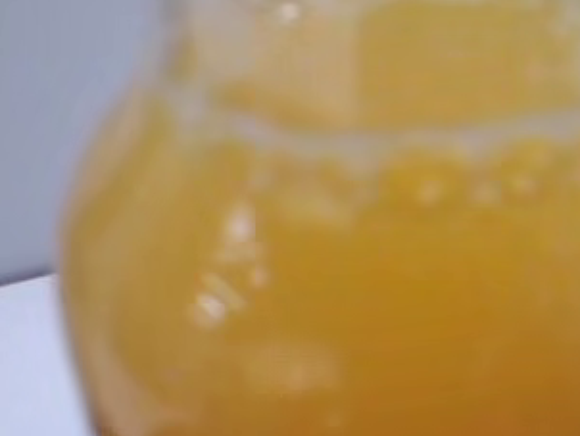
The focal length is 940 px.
Along the camera's viewing axis, the surface at (60, 339) is 314 millimeters out.
The surface at (35, 360) lies at roughly 307 millimeters from the camera.
The z-distance from the camera to the surface at (48, 346) is 312 millimeters.
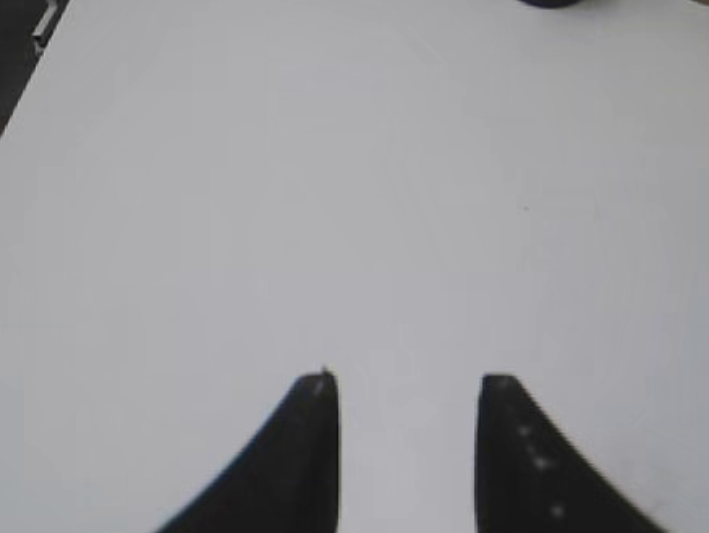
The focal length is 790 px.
Along the camera's viewing axis, the surface at (609, 44) is 482 millimeters out.
The surface at (198, 465) lies at roughly 347 millimeters from the camera.
The z-distance from the camera to the surface at (431, 63) is 488 millimeters.
